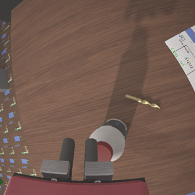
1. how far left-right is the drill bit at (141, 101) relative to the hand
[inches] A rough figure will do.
4 in to the right.
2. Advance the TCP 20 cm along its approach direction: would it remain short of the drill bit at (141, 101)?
Nope.
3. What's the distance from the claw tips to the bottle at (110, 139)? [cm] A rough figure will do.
4 cm.
